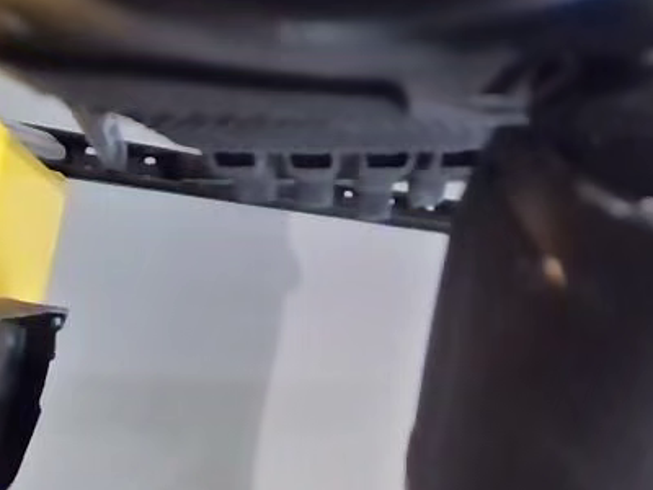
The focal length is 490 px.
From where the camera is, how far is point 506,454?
0.053 metres

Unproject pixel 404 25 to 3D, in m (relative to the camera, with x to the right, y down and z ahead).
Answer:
(0.008, -0.022, 0.050)

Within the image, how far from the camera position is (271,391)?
577mm

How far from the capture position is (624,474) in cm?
4.7

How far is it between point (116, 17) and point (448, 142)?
0.043 meters

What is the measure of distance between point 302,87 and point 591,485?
0.053 metres

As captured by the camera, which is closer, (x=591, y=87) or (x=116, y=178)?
(x=591, y=87)

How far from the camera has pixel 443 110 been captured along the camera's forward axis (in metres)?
0.060

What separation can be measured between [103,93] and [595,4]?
57 mm

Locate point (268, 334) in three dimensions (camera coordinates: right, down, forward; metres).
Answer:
(-0.068, 0.105, 0.577)

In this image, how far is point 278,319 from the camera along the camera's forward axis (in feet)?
1.901

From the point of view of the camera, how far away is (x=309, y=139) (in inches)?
2.79

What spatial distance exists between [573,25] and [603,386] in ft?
0.120

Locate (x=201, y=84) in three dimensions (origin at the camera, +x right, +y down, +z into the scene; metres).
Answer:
(-0.015, -0.019, 0.059)

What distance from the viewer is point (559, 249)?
0.048 meters

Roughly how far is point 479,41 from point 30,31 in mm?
47

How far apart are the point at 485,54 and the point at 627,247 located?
0.97 inches

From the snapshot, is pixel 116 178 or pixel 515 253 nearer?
pixel 515 253

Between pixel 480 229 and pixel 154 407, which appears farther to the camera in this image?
pixel 154 407

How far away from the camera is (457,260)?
5.9 cm

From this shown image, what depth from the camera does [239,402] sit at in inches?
22.46
